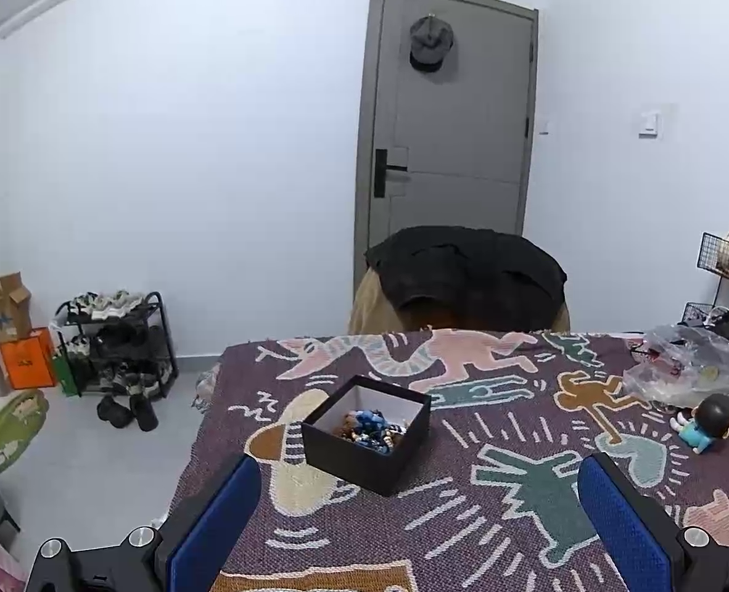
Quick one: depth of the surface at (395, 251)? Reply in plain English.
Close to 881mm.
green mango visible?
No
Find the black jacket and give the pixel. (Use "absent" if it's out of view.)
(467, 280)
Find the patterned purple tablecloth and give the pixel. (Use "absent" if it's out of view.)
(475, 532)
